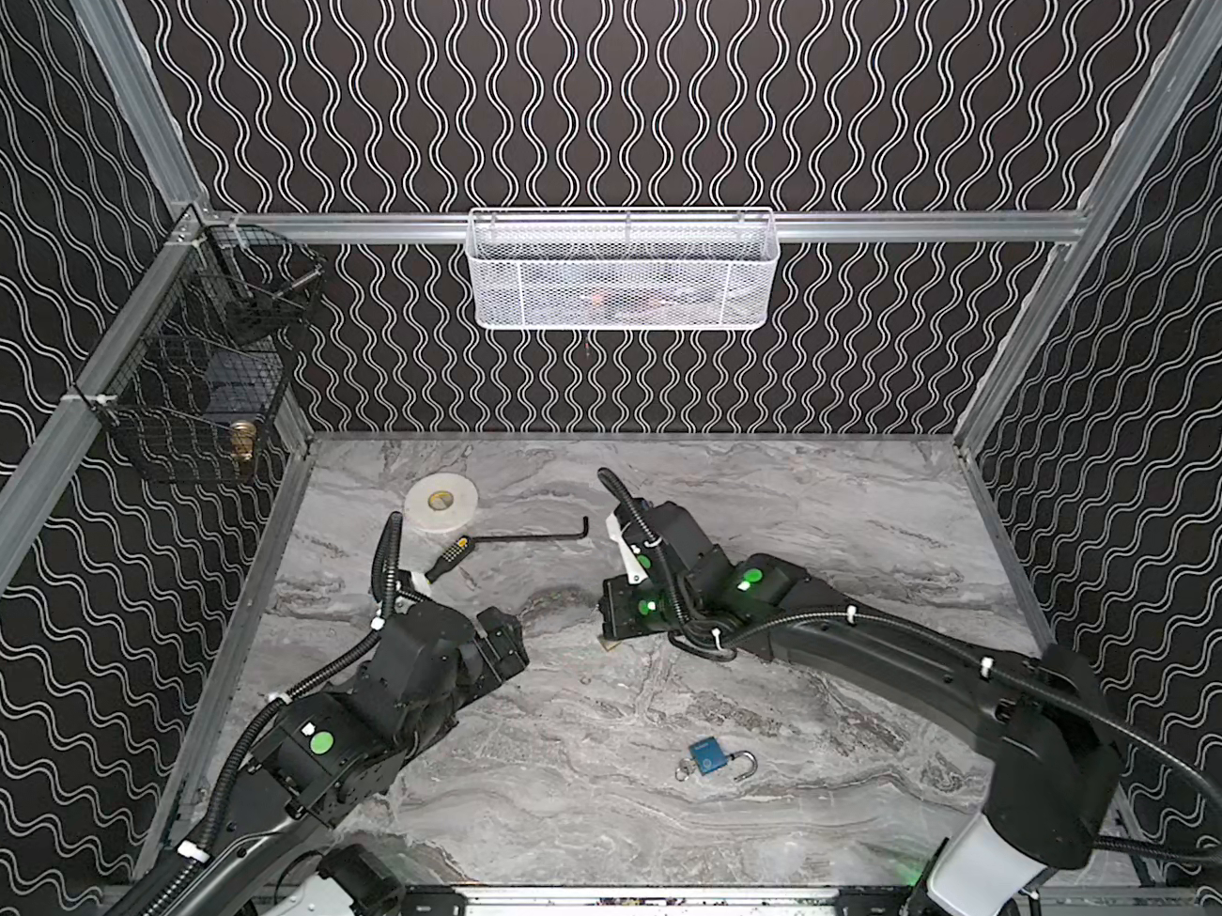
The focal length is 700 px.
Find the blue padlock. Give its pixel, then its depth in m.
(708, 755), 0.868 m
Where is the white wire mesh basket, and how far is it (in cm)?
(616, 270), 61.5 cm
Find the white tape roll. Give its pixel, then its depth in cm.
(438, 502), 113.1 cm
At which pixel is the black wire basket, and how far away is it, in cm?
(194, 385), 95.6 cm
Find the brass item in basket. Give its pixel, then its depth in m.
(243, 433), 0.821 m
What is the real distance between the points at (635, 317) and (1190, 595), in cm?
71.4
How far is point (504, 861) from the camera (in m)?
0.806
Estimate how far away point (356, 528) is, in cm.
109.8
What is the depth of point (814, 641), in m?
0.541
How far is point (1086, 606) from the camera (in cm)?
95.9
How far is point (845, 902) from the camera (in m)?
0.768
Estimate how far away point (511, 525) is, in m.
1.103
